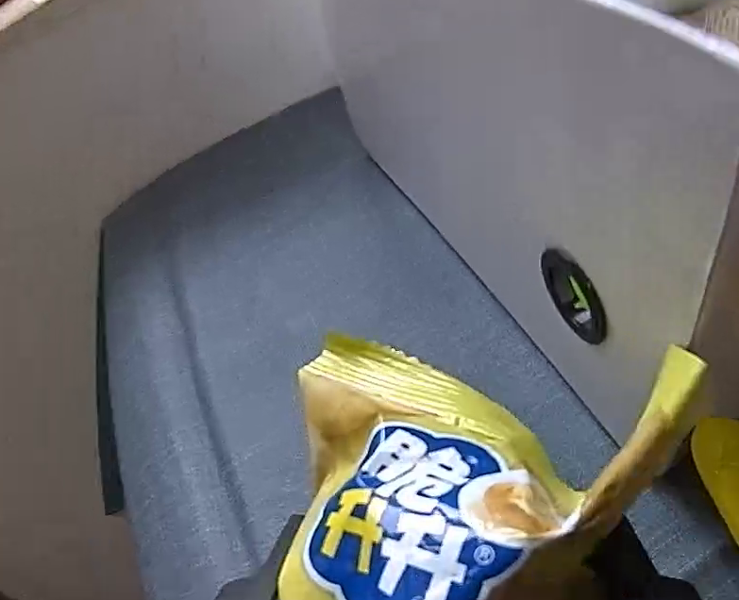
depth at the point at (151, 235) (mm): 284
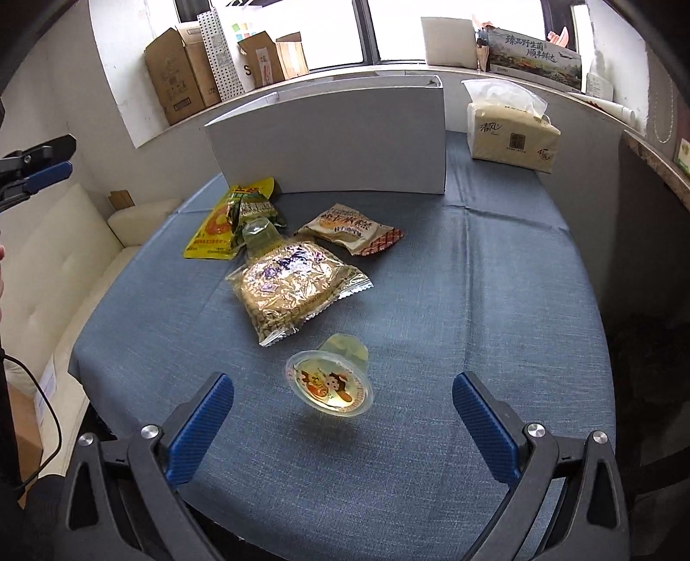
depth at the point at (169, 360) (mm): 185
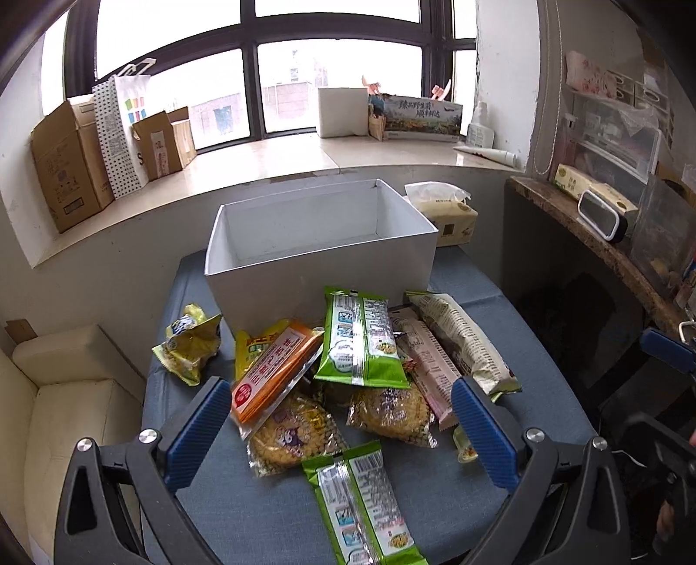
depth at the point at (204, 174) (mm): 551
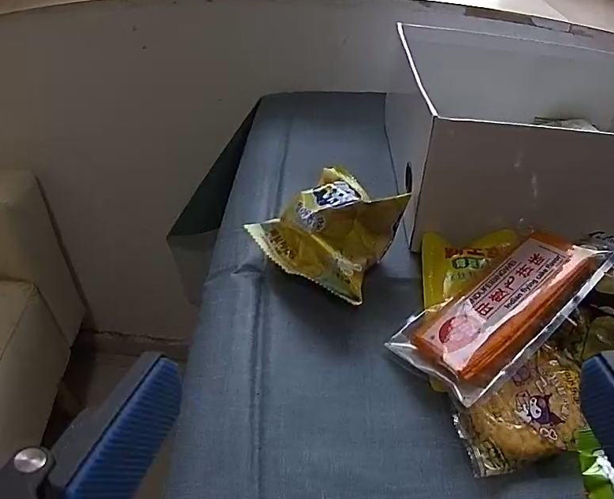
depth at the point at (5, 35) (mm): 532
